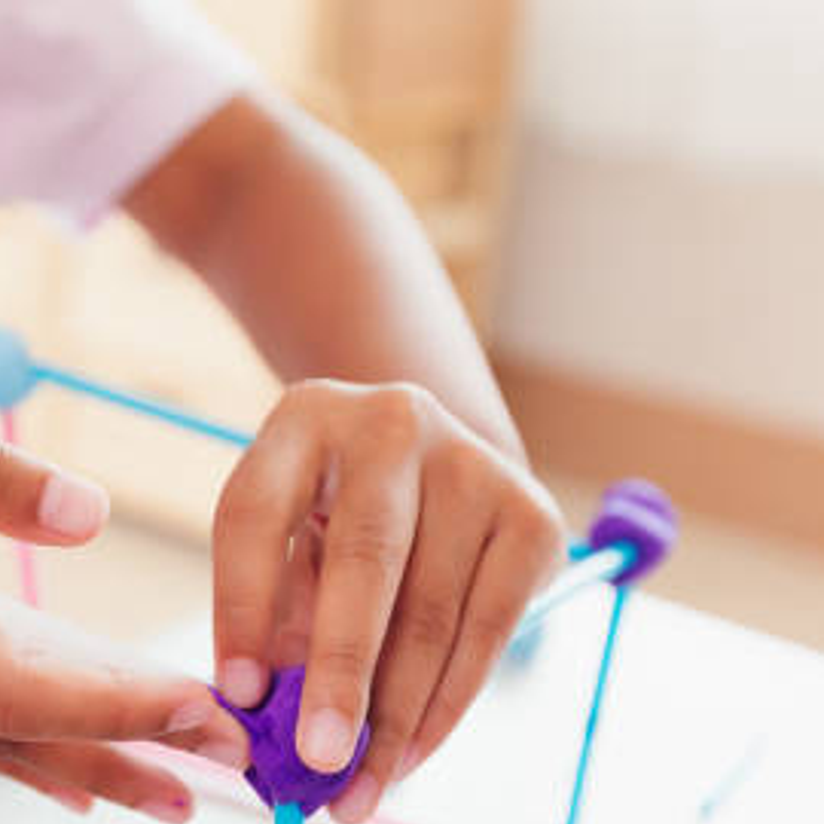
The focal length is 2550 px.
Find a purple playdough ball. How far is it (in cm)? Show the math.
Pixel: (282, 746)
Edge pixels: (273, 672), (318, 807)
Size in pixels = sqrt((318 - 273)^2 + (807 - 672)^2) = 142 px
Actual size ≈ 2.2 cm
Depth = focal length * actual size / size in pixels = 2550 * 2.2 / 142 = 39.5 cm
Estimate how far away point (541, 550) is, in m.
0.422
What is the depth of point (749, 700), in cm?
59.7
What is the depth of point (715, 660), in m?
0.619
